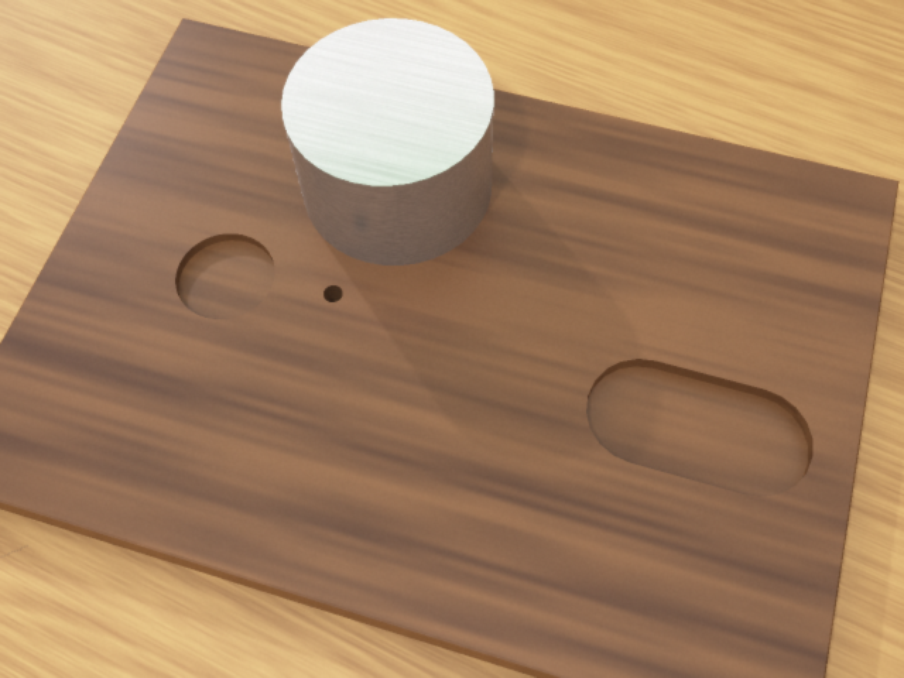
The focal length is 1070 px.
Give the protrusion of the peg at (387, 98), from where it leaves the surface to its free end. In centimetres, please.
approximately 4 cm

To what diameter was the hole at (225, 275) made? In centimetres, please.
approximately 3 cm

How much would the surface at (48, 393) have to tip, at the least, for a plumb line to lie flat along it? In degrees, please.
approximately 90 deg

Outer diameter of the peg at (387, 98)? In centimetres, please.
approximately 5 cm

